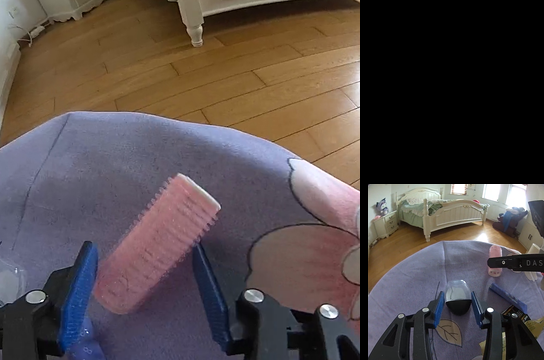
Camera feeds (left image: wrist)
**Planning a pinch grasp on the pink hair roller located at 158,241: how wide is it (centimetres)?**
2.8 centimetres wide.

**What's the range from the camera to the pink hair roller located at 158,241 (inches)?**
The pink hair roller located at 158,241 sits about 4.5 inches away.

